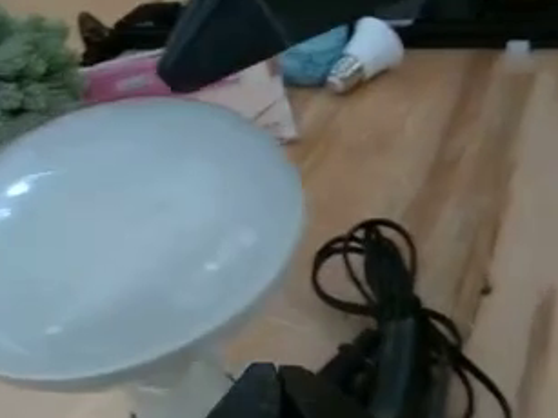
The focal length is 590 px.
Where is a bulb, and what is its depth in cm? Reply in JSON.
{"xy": [375, 49], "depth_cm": 47.5}
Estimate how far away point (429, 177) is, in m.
0.388
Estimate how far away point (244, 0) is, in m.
0.177
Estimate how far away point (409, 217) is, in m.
0.364
